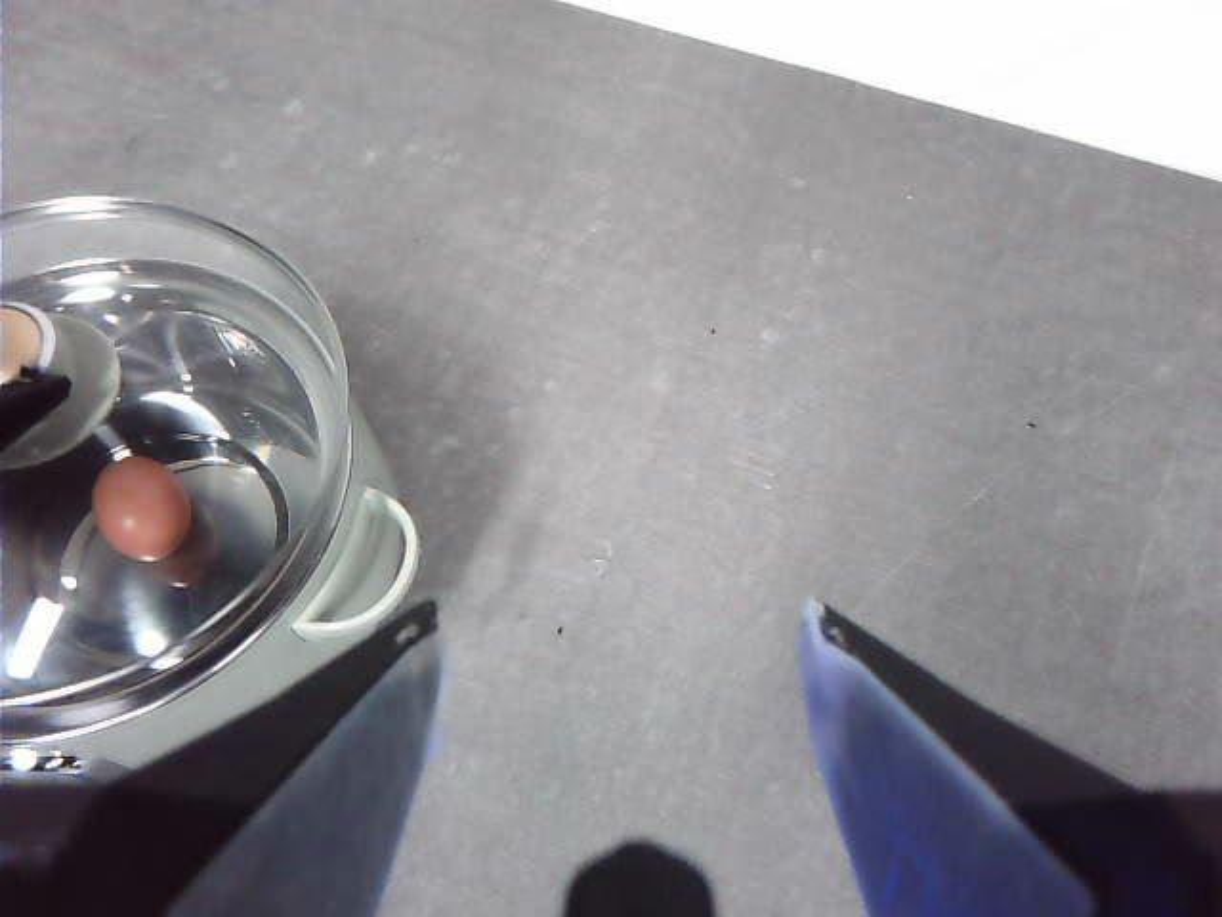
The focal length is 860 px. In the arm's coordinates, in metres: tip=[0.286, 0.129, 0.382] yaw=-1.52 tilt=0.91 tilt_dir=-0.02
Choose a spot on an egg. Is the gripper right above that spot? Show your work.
Egg: pixel (142, 505)
Where the gripper would land: (554, 860)
Error right in the image: about -0.212 m
Error up in the image: about 0.146 m
Image right, in the arm's axes = (cos(yaw), sin(yaw)) = (cos(-1.52), sin(-1.52)) = (0.051, -0.999)
Image up, in the arm's axes = (-sin(yaw), cos(yaw)) = (0.999, 0.051)
Move = error right * image right + error up * image up = -0.212 * (0.051, -0.999) + 0.146 * (0.999, 0.051) = (0.135, 0.219) m
Target = tip + move = (0.286, 0.129) + (0.135, 0.219) = (0.421, 0.348) m
Length of the move = sqrt(0.135^2 + 0.219^2) = 0.257 m
Lined up (within 0.02 m)? 0.257 >= 0.02, so no
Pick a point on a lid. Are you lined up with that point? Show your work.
Lid: pixel (197, 352)
Where the gripper would land: (554, 860)
Error right in the image: about -0.200 m
Error up in the image: about 0.225 m
Image right, in the arm's axes = (cos(yaw), sin(yaw)) = (cos(-1.52), sin(-1.52)) = (0.051, -0.999)
Image up, in the arm's axes = (-sin(yaw), cos(yaw)) = (0.999, 0.051)
Move = error right * image right + error up * image up = -0.200 * (0.051, -0.999) + 0.225 * (0.999, 0.051) = (0.215, 0.211) m
Target = tip + move = (0.286, 0.129) + (0.215, 0.211) = (0.501, 0.340) m
Length of the move = sqrt(0.215^2 + 0.211^2) = 0.301 m
Lined up (within 0.02 m)? 0.301 >= 0.02, so no
